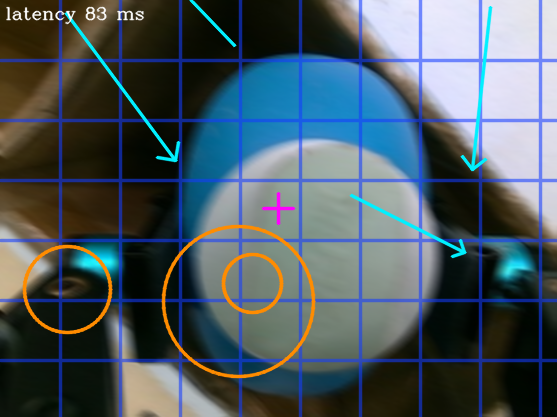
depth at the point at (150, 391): 295 millimeters
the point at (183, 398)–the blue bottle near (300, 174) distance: 287 millimeters
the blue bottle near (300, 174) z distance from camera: 63 millimeters
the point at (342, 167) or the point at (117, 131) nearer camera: the point at (342, 167)
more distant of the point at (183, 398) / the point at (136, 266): the point at (183, 398)
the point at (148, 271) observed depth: 75 millimeters
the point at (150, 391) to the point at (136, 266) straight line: 269 millimeters
